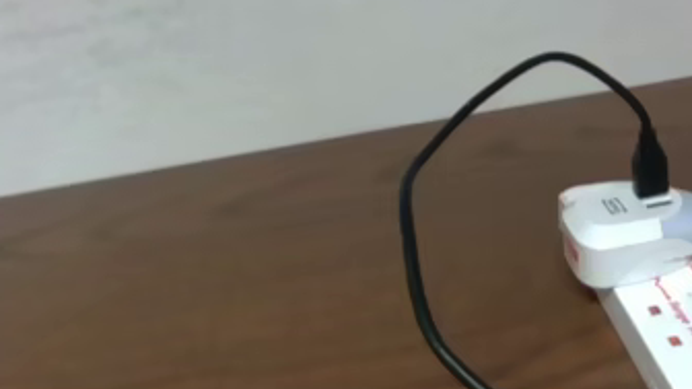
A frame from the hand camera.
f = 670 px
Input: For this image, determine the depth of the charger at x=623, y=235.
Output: about 31.7 cm
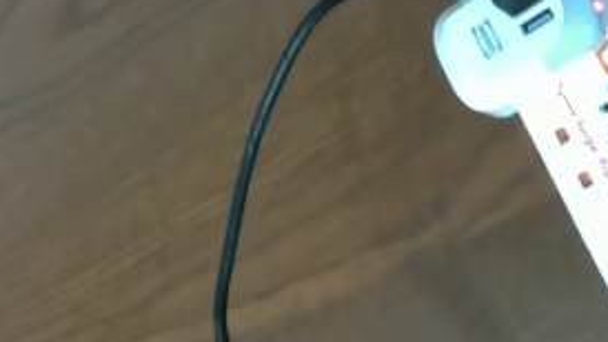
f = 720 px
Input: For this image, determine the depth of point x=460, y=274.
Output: about 35.4 cm
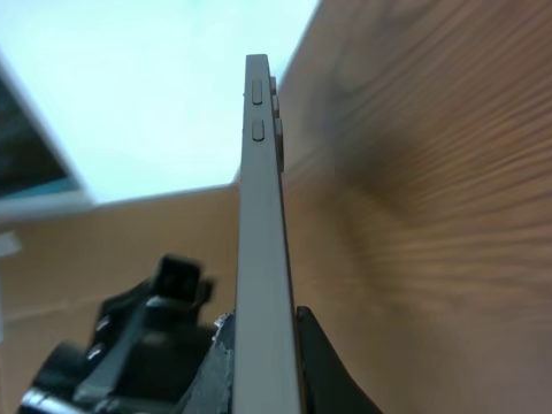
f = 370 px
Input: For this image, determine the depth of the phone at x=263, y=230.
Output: about 8.8 cm
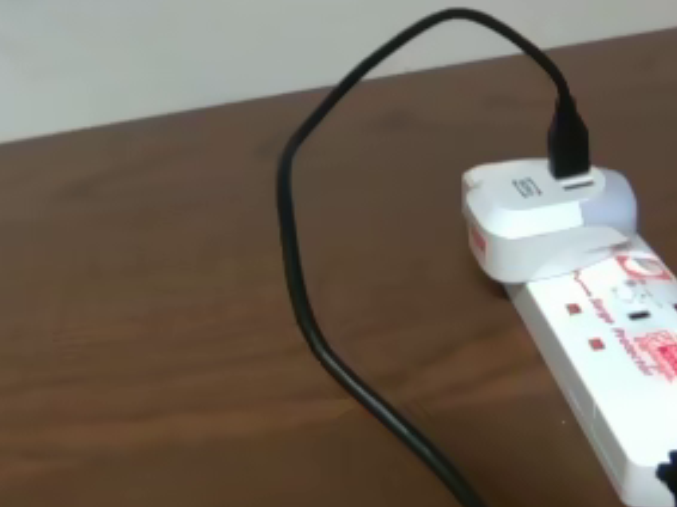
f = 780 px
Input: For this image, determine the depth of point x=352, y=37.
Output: about 59.6 cm
